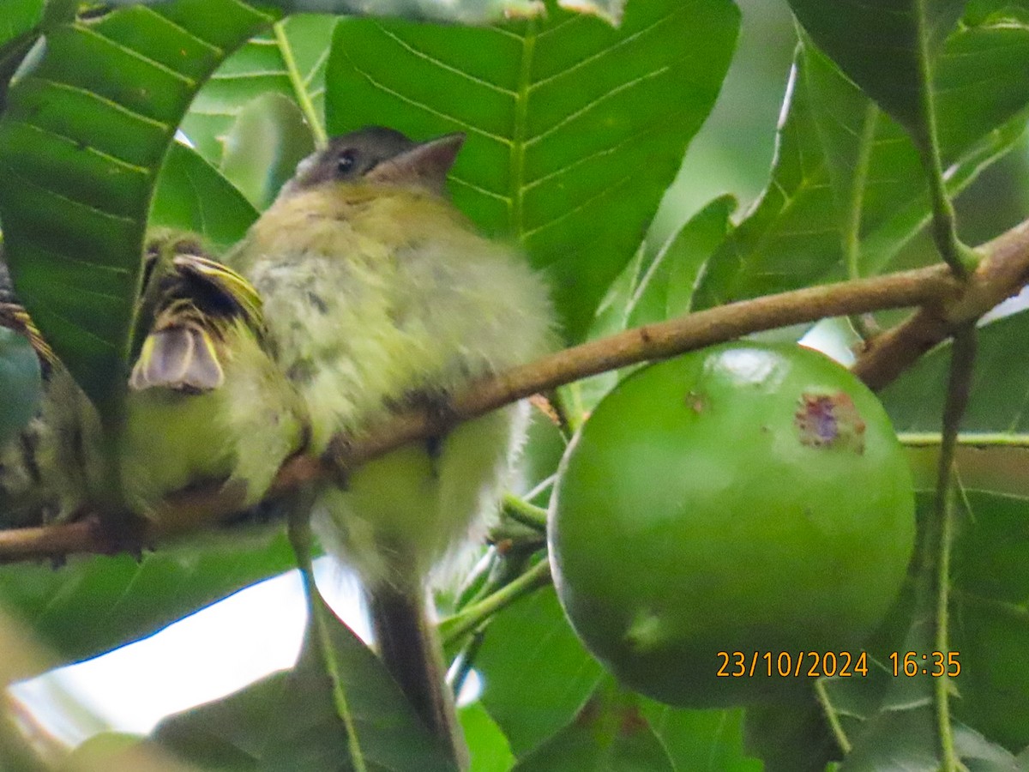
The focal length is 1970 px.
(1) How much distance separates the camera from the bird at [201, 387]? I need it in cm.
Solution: 34.6
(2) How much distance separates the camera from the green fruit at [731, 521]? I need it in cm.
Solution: 30.7
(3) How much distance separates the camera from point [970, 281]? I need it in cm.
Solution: 32.2
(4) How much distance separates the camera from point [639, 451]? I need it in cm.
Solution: 31.8
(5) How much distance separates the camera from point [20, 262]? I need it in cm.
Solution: 32.4
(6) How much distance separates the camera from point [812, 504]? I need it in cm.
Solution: 30.9
